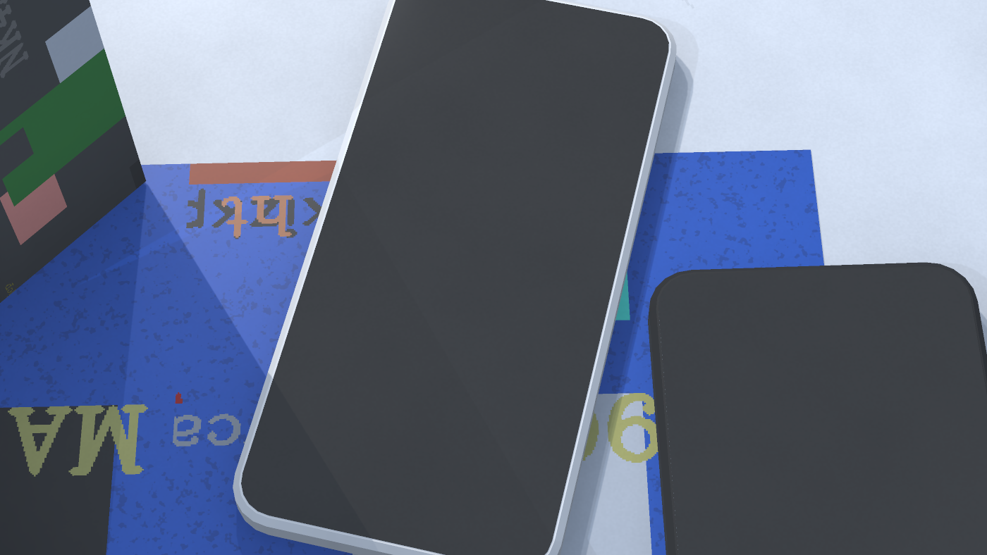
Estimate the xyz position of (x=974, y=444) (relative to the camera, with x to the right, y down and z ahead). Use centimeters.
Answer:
(10.5, 3.6, 42.8)

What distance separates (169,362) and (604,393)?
10.0 cm

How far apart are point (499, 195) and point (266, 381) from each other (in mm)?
71

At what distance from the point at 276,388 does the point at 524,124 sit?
0.089 m

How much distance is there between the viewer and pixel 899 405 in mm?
433

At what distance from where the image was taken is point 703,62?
0.488 meters

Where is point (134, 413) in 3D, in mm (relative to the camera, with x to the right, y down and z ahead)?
(-81, 31, 443)

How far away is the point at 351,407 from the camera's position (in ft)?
1.424

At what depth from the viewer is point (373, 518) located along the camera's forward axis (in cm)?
42.1

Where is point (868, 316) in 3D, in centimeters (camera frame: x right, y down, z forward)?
(8.5, 0.9, 44.4)

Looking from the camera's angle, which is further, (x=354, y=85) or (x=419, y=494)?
(x=354, y=85)

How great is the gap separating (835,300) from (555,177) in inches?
2.81

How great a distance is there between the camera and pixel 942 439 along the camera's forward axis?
1.407 ft

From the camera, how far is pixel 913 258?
460mm

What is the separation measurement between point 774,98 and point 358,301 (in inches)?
4.61

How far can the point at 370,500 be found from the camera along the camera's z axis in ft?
1.389

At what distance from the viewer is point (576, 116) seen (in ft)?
1.543

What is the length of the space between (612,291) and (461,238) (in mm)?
37

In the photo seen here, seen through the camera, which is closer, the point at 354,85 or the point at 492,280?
the point at 492,280

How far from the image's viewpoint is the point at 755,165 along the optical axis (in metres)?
0.473
